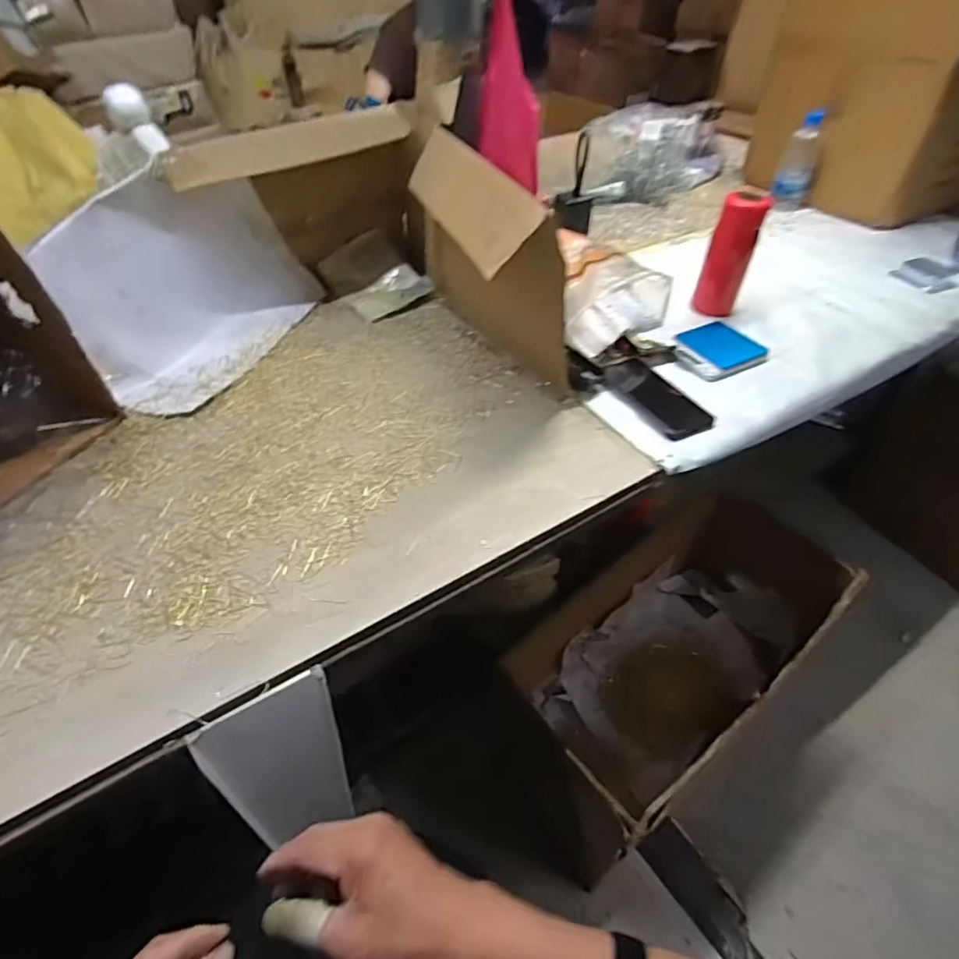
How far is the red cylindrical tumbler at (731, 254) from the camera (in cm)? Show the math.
Opposite edges: (751, 191), (704, 316)
Real span ≈ 21.3 cm
Span in pixels = sqrt((751 - 704)^2 + (316 - 191)^2) = 134 px
Focal length ≈ 540 px
Depth = focal length * real span / span in pixels = 540 * 21.3 / 134 = 85.8 cm
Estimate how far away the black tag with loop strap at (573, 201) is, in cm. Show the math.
Opposite edges: (586, 128), (569, 231)
Real span ≈ 17.9 cm
Span in pixels = sqrt((586 - 569)^2 + (231 - 128)^2) = 104 px
Depth = focal length * real span / span in pixels = 540 * 17.9 / 104 = 92.9 cm
